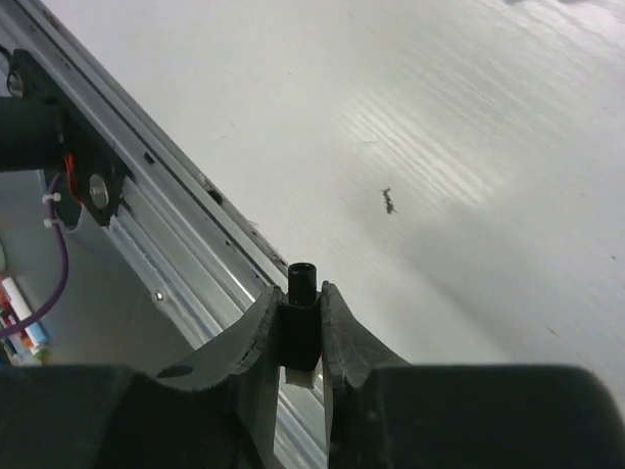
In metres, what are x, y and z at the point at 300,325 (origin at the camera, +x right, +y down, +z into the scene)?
(-0.004, 0.029, 0.126)

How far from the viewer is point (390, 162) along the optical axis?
0.597 feet

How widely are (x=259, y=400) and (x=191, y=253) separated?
0.23 metres

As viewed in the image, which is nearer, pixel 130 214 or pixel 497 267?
pixel 497 267

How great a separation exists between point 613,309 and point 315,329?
10.6 centimetres

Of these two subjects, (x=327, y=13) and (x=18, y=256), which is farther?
(x=18, y=256)

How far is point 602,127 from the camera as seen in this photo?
0.13 metres

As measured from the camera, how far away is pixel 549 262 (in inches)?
5.87

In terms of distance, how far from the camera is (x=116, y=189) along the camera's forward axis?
0.33 metres

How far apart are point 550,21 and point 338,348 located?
0.13 meters

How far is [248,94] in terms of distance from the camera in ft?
0.74

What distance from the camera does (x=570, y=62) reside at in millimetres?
133

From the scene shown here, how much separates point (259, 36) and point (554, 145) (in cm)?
15.3

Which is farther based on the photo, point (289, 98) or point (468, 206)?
point (289, 98)

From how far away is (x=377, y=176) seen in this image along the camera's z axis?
0.19 meters

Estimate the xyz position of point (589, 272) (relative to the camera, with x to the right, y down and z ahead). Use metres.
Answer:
(0.099, 0.014, 0.142)

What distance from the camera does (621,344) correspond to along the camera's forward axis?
14.0cm

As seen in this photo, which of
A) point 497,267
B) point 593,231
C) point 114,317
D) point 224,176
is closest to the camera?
point 593,231

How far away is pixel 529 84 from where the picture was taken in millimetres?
142

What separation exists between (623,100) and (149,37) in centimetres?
26.9

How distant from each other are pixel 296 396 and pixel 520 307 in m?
0.15

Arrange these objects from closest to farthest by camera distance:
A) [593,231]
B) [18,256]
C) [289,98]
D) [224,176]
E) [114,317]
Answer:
1. [593,231]
2. [289,98]
3. [224,176]
4. [114,317]
5. [18,256]

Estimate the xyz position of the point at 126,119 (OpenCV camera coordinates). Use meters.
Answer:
(-0.142, -0.088, 0.309)
